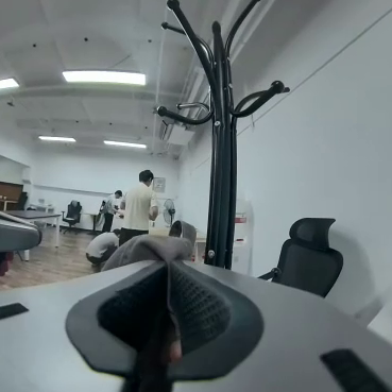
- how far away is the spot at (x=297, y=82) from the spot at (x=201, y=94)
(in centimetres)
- 148.3 cm
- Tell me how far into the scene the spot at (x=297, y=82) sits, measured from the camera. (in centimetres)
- 110.5 cm
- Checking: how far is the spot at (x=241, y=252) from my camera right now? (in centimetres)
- 162.5 cm
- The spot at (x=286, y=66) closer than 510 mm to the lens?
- No
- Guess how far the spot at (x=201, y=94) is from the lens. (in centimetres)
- 221.0 cm
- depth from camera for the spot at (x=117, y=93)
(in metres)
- 2.838 m
